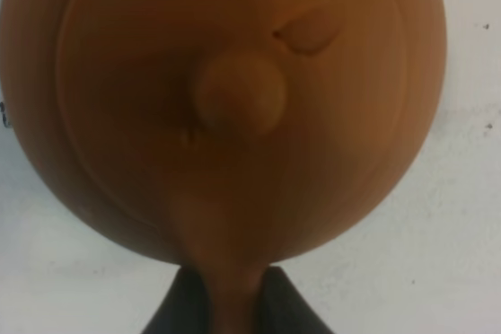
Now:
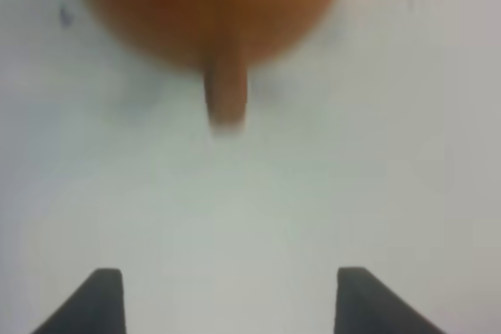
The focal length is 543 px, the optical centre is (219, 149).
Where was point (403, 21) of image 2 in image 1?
[448, 121]
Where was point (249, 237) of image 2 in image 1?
out of view
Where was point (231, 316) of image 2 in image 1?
out of view
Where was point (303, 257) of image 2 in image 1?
out of view
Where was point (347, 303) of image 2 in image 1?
on the gripper
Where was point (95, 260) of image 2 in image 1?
out of view
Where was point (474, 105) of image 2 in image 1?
out of view
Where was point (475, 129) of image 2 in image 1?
out of view
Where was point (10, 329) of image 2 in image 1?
out of view
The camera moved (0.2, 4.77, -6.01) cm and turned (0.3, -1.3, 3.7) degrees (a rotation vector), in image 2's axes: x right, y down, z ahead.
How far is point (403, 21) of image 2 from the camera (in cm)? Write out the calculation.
In image 1: (448, 121)
Lens distortion: small
With the camera's turn undone = (448, 121) rotated by (-0.3, 1.3, -3.7) degrees = (460, 108)
Shift in y = 108 - 21 = 87 px
Pixels from centre = 108 - 149 = -41 px
Depth = (focal length × move down - pixels from centre × move ahead) / shift = (543 × 4.77 - (-41) × (-6.01)) / 87 = (2590.11 - 246.41) / 87 = 2343.7 / 87 = 26.9 cm
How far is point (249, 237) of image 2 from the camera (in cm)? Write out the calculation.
In image 1: out of view, so can't triangulate
Estimated depth ≈ 29.0 cm
